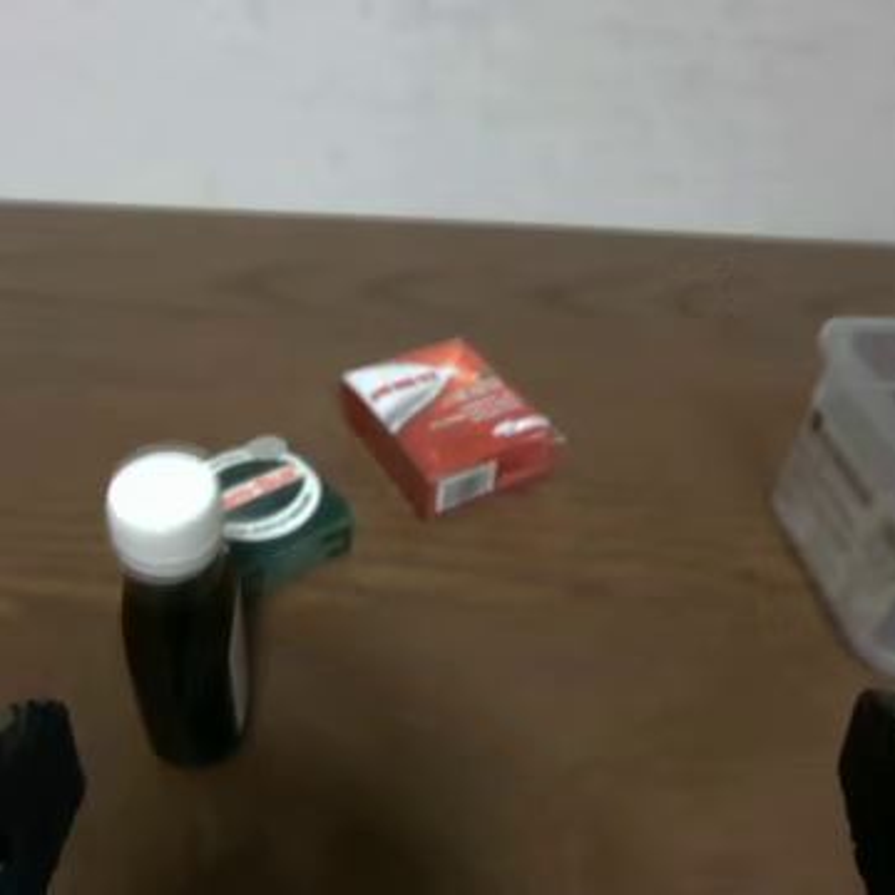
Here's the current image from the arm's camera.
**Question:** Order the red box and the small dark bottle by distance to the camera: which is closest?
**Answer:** The small dark bottle.

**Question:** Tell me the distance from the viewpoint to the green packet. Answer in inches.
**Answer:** 12.9 in.

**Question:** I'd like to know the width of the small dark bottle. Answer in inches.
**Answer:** 1.3 in.

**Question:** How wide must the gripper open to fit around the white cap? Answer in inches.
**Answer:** 1.1 in.

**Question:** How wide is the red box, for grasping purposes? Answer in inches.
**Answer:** 3.0 in.

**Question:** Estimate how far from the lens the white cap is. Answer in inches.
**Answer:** 8.3 in.

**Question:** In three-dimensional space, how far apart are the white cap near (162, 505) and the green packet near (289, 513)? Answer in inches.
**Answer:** 4.7 in.

